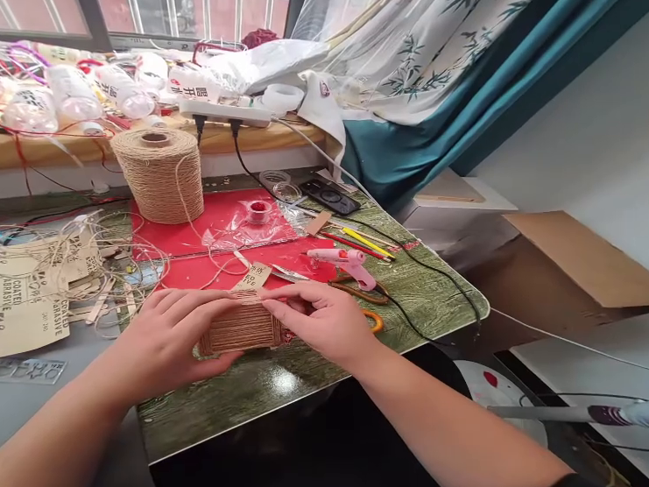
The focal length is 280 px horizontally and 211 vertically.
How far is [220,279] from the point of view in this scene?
17.26 inches

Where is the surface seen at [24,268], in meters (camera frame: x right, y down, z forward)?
(-0.454, 0.052, 0.352)

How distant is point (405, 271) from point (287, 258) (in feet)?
0.74

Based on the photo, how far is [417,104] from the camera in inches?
26.58

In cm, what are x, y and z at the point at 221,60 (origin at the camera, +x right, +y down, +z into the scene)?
(-23.4, -55.8, 58.3)

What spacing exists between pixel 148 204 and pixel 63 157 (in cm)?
16.4

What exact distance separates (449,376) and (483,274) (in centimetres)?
63.1

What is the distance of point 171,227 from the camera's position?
485mm

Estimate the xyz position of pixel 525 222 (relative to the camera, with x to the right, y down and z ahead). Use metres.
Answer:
(0.603, -0.090, 0.967)

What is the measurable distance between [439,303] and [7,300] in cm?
66.5

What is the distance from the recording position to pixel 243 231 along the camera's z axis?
0.52 metres

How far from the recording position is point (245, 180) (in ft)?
2.12

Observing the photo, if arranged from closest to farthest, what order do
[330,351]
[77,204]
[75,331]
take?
[330,351]
[75,331]
[77,204]

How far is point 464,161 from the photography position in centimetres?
100.7

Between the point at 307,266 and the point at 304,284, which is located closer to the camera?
the point at 304,284

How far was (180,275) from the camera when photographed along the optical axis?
424 mm

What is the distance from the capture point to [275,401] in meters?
0.34

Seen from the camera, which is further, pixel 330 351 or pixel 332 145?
pixel 332 145

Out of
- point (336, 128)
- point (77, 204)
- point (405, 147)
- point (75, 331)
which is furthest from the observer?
point (405, 147)

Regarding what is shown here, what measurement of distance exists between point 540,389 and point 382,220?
3.745 feet

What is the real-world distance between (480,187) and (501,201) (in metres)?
0.09

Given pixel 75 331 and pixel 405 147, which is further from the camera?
pixel 405 147

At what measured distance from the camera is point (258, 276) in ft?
1.50
